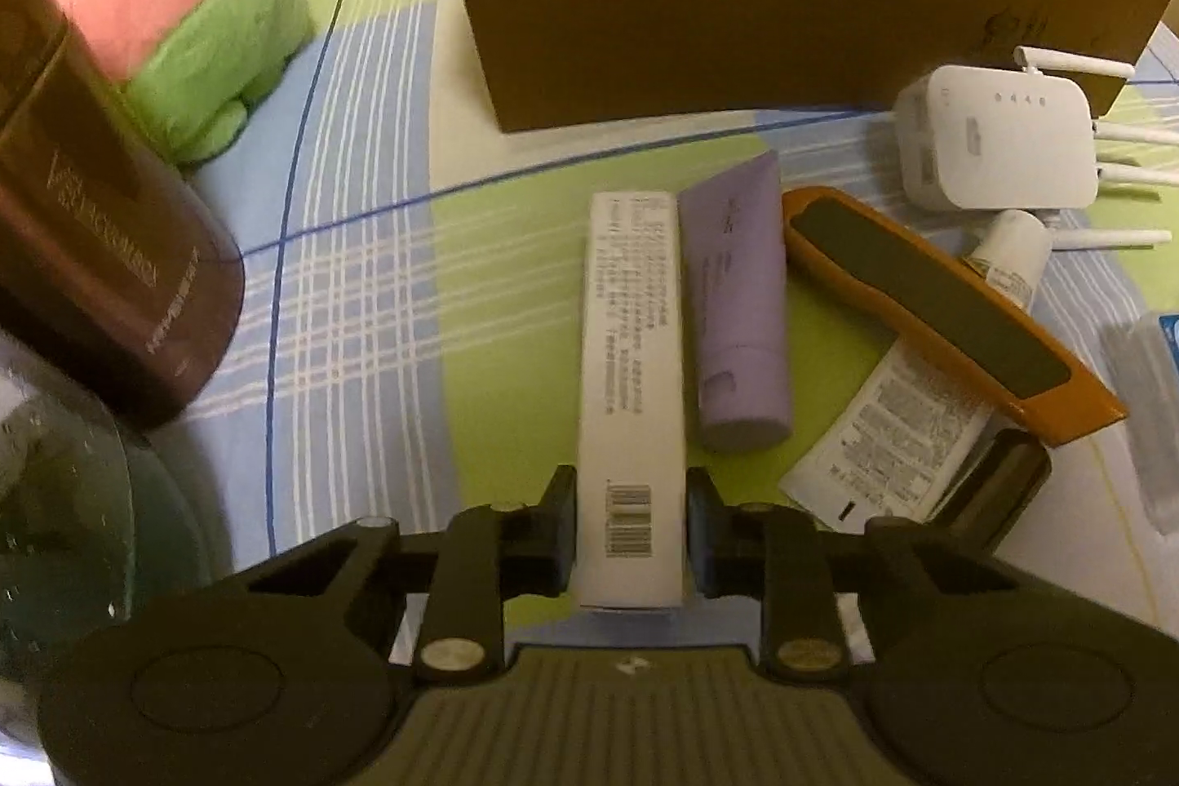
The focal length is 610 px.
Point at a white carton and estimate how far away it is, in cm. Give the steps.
Pixel: (632, 393)
Edges: (581, 400), (683, 401)
Size in the image = sqrt((683 - 581)^2 + (401 - 400)^2) = 102 px
Real size ≈ 2.5 cm
Depth = focal length * real size / size in the image = 610 * 2.5 / 102 = 15.0 cm
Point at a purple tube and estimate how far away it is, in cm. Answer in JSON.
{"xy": [732, 228], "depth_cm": 20.4}
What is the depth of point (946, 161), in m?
0.20
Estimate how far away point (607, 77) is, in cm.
23.6
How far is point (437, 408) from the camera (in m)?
0.20
